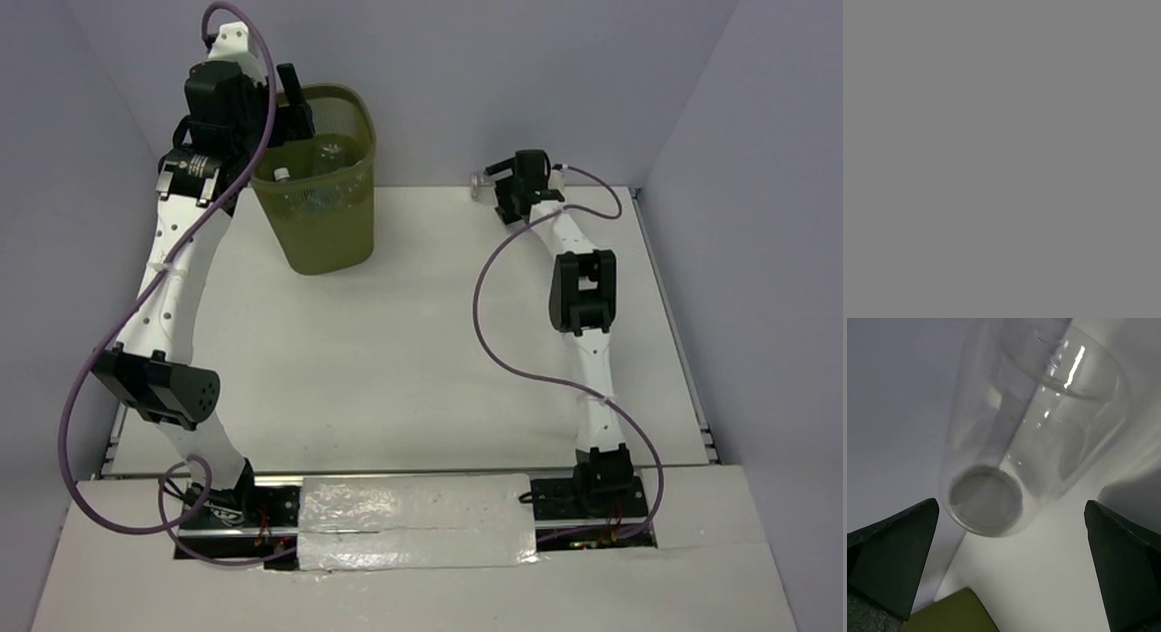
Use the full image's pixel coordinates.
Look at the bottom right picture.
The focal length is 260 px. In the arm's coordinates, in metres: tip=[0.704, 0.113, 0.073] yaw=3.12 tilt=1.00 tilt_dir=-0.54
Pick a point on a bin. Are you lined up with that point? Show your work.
Bin: at (952, 613)
Where the gripper would land, going straight down: (1057, 488)
Gap right in the picture ≈ -0.156 m
Gap up in the picture ≈ -0.264 m
Picture right, in the arm's axes = (cos(yaw), sin(yaw)) = (cos(3.12), sin(3.12)) = (-1.000, 0.022)
Picture up, in the arm's axes = (-sin(yaw), cos(yaw)) = (-0.022, -1.000)
Move = gap right × picture right + gap up × picture up = -0.156 × (-1.000, 0.022) + (-0.264) × (-0.022, -1.000) = (0.162, 0.261) m
Goal = tip + move = (0.704, 0.113) + (0.162, 0.261) = (0.866, 0.374) m
Length of the move = √(0.162² + 0.261²) = 0.307 m
Lined up (within 0.02 m)? 0.307 ≥ 0.02, so no
